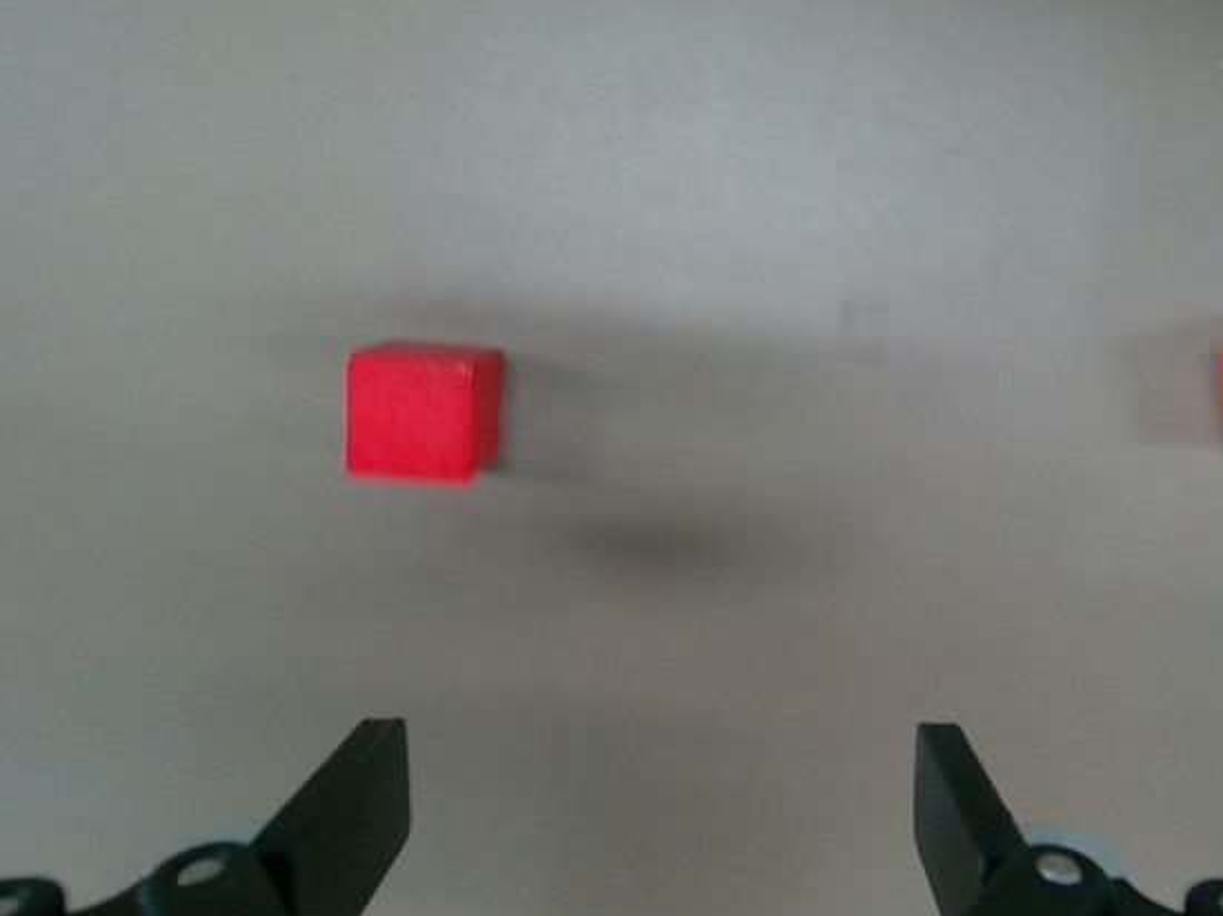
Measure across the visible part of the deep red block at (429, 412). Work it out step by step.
Real size ≈ 5.9 cm
Edges: (347, 407), (496, 416)
Apparent size = √((496 - 347)² + (416 - 407)²) = 149 px
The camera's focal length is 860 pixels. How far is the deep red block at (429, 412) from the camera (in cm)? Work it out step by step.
Depth = focal length · real size / apparent size = 860 · 5.9 / 149 = 34.1 cm
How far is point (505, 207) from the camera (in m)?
0.37
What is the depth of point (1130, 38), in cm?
36.7
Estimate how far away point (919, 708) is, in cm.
42.7
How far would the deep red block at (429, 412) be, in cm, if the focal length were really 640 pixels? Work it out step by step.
Depth = focal length · real size / apparent size = 640 · 5.9 / 149 = 25.3 cm
